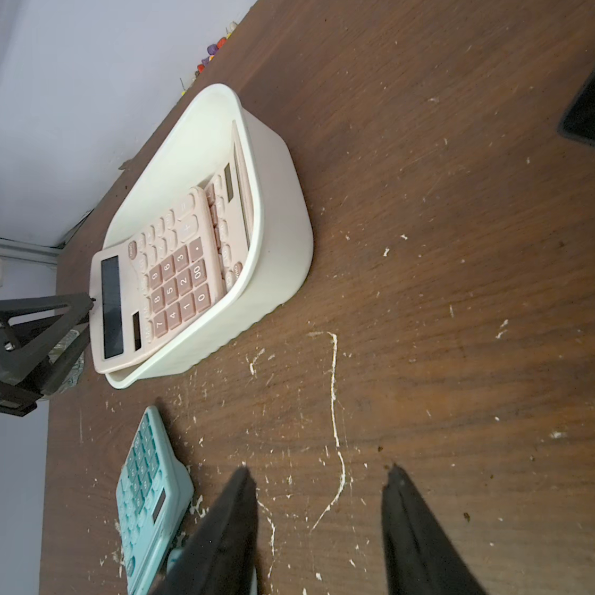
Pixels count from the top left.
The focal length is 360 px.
The teal calculator near (154, 485) sits 30.3 cm from the gripper's fingertips.
From the lens, the white storage box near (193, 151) is about 30.3 cm away.
Relative to my fingers, the white storage box is on my left.
